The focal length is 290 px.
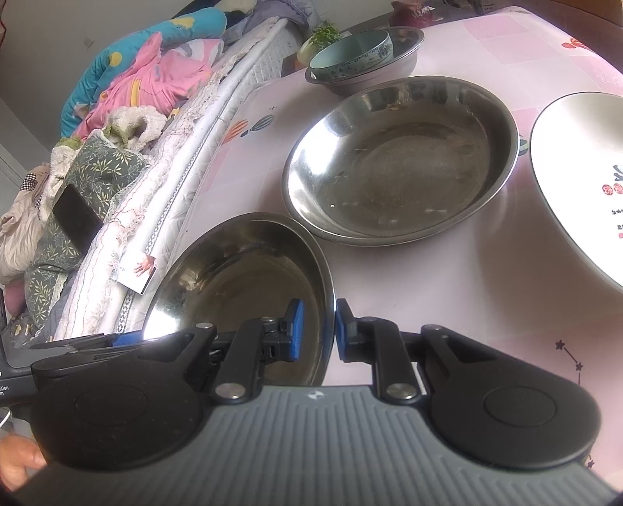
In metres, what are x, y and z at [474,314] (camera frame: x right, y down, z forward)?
(0.093, 0.045, 0.148)

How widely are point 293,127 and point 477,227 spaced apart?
0.920 ft

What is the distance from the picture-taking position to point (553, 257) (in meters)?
0.136

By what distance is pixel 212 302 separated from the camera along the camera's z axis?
8.26 inches

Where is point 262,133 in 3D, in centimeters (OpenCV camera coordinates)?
(-7.9, -15.7, 41.4)

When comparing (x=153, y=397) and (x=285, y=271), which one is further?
(x=285, y=271)

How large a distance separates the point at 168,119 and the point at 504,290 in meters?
0.819

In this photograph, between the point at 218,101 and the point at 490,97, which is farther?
the point at 218,101

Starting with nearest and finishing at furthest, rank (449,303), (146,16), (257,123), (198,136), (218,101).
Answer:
(449,303) → (257,123) → (198,136) → (218,101) → (146,16)

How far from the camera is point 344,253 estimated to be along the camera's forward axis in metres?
0.220

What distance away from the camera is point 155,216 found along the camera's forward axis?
44.6 centimetres

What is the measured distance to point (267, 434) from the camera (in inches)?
1.74

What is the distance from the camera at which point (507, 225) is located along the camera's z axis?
0.165m

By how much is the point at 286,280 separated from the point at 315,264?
3.6 centimetres

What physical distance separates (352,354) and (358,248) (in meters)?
0.129

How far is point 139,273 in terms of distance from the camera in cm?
37.3

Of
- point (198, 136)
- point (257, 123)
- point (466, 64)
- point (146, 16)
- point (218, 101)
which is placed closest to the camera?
point (466, 64)

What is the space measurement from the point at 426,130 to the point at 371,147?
0.057 meters

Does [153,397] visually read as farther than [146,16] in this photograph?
No

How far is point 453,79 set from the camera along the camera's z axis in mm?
217

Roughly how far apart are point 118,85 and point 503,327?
1.031 metres

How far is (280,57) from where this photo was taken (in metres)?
1.098

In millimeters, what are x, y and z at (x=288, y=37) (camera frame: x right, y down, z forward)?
(-138, -1043, 1254)
